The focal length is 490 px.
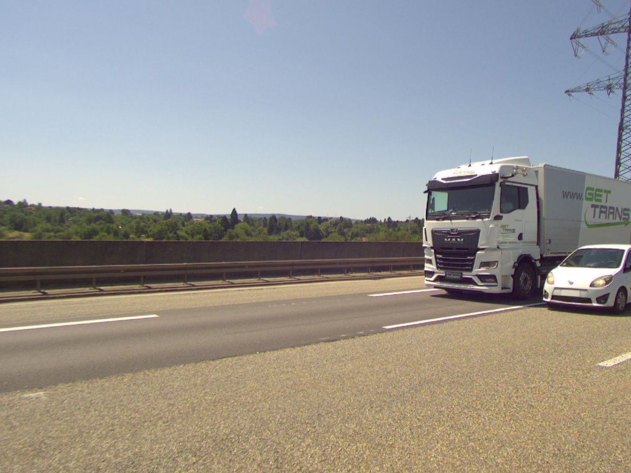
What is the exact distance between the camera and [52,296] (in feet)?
42.1

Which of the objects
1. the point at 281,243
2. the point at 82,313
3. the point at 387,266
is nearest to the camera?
the point at 82,313

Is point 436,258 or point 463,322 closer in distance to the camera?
point 463,322

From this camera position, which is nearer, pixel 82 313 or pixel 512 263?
pixel 82 313

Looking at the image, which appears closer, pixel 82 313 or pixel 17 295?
pixel 82 313

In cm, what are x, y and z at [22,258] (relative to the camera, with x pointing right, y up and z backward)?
(-796, -59, -1395)

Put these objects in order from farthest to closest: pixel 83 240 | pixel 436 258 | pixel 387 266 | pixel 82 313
pixel 387 266 → pixel 83 240 → pixel 436 258 → pixel 82 313

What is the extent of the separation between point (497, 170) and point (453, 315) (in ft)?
13.6

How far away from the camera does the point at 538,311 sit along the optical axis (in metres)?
10.4

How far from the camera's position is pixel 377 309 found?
10759mm

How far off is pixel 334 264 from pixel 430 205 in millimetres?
6033

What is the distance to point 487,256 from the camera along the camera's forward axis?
12171 millimetres

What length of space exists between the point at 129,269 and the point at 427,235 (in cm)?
857

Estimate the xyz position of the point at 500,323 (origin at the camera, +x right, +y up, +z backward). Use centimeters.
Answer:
(340, -155, -885)

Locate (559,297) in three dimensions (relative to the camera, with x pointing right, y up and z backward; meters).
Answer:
(5.52, -1.33, -10.81)

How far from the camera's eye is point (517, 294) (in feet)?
41.6

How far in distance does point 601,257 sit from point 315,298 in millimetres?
7417

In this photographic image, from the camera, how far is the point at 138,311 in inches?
424

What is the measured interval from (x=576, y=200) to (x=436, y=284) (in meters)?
5.15

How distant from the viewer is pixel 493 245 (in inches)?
475

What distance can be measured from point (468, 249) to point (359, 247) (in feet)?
29.5

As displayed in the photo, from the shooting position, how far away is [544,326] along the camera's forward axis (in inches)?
336

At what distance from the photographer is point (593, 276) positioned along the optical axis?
1030cm
